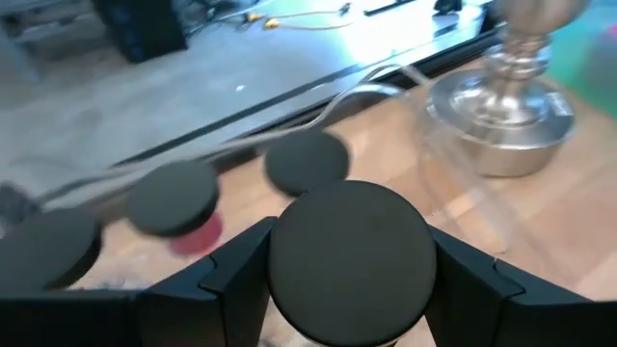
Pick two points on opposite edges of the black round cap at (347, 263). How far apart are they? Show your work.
Real size ≈ 4.4 cm
Opposite edges: (267, 263), (436, 263)
Apparent size = 436 − 267 = 169 px
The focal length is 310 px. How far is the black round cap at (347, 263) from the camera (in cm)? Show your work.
Distance = focal length × real size / apparent size = 310 × 4.4 / 169 = 8.1 cm
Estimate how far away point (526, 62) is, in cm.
24.4
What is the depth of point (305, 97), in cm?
187.5
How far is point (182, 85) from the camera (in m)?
2.087
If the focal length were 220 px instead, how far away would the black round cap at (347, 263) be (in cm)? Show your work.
Distance = focal length × real size / apparent size = 220 × 4.4 / 169 = 5.7 cm
